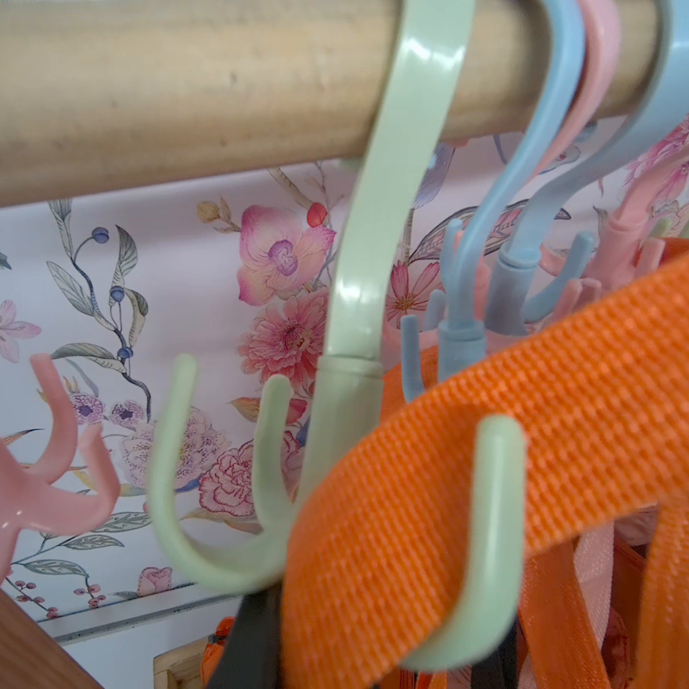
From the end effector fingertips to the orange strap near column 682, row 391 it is 8.1 centimeters.
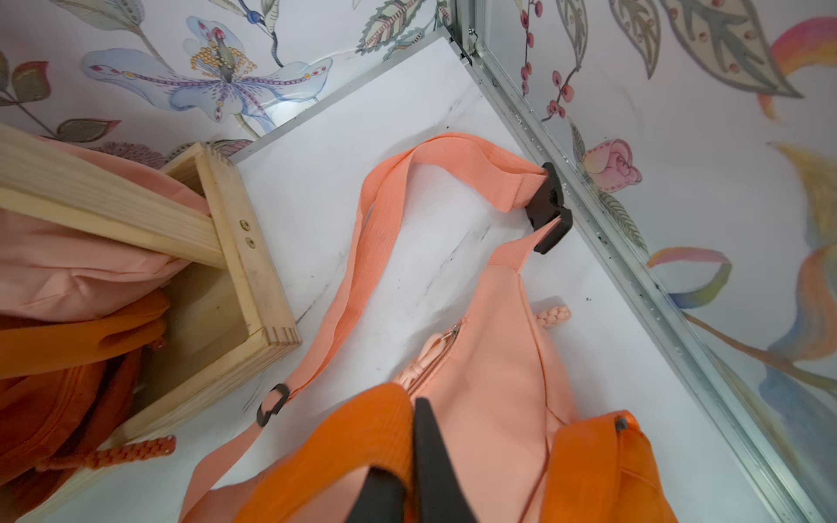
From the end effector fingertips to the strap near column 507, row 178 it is 21.0 centimeters.
